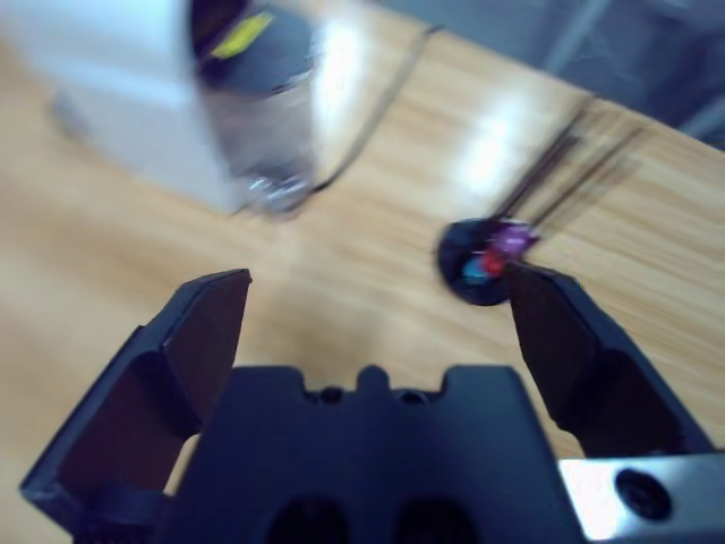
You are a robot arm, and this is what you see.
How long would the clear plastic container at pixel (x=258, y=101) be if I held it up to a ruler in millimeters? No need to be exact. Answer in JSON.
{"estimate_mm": 164}

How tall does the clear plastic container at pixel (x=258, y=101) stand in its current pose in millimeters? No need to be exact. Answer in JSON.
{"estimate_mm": 171}

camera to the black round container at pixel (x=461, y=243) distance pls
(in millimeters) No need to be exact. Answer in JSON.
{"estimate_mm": 392}

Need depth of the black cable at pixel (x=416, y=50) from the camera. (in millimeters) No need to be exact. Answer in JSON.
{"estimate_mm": 515}

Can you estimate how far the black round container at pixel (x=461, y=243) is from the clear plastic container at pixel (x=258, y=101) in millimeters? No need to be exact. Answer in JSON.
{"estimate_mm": 253}

